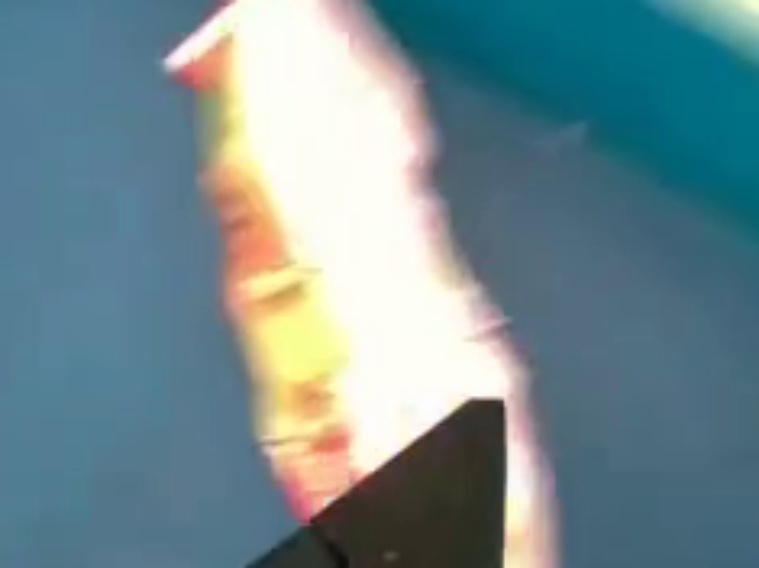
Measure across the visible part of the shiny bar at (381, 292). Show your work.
Physical size ≈ 4.7 cm
Opposite edges: (237, 329), (469, 271)
Apparent size = sqrt((469 - 237)^2 + (329 - 271)^2) = 239 px
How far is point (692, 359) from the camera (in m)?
0.210
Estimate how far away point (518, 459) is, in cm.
20.4
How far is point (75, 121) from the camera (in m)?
0.201
